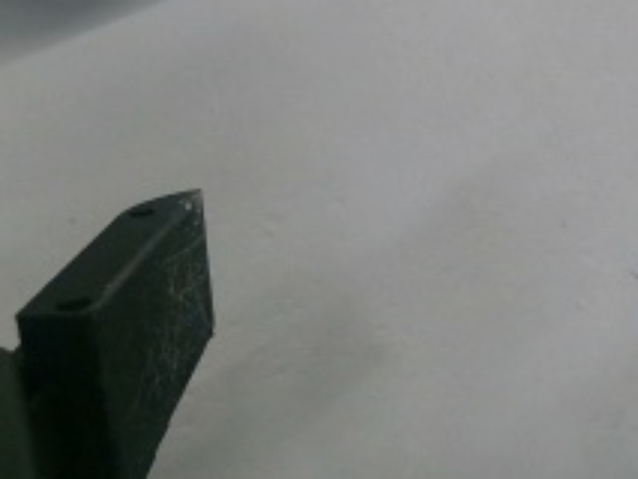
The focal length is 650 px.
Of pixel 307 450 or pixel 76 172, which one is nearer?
pixel 307 450

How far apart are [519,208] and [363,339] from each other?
5.3cm

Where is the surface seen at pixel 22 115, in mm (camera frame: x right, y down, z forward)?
(-69, -29, 160)

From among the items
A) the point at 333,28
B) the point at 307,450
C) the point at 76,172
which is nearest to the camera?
the point at 307,450

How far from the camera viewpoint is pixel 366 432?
13.4cm

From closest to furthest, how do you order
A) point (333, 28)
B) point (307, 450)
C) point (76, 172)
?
point (307, 450) < point (76, 172) < point (333, 28)

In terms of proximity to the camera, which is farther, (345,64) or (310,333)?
(345,64)

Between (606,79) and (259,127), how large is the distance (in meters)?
0.099

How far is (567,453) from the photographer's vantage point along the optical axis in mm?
135

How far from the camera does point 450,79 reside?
17.3 cm

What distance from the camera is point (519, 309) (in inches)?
5.81

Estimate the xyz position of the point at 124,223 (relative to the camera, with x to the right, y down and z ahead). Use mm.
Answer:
(-27, -2, 94)

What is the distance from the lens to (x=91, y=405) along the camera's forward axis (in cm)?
7.5

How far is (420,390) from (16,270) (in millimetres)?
90

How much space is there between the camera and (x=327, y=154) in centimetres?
16.1

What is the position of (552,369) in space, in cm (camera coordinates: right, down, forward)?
(5.3, 3.0, 14.2)

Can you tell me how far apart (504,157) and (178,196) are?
0.095m

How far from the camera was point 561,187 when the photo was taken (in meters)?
0.162

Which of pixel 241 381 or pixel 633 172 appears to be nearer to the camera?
pixel 241 381

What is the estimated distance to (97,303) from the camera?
74 millimetres

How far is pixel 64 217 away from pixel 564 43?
141 millimetres

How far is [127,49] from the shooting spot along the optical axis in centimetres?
17.0

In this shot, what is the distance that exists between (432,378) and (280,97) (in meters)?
0.080
